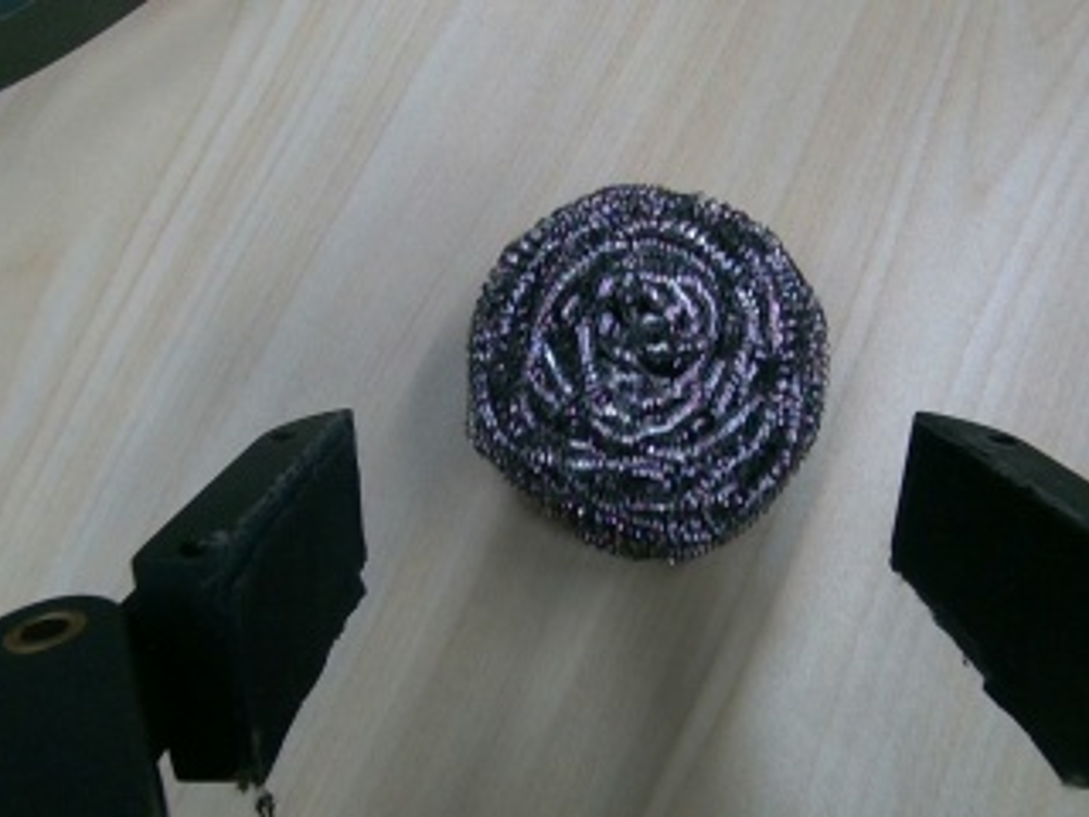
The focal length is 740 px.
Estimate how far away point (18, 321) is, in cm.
14.9
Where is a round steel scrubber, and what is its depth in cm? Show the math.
Pixel: (651, 352)
Edges: (501, 261), (794, 466)
Span in pixels = sqrt((794 - 501)^2 + (466 - 261)^2) = 358 px
Physical span ≈ 5.4 cm
Depth = focal length * physical span / span in pixels = 740 * 5.4 / 358 = 11.2 cm
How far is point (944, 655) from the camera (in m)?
0.139
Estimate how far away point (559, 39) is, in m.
0.161
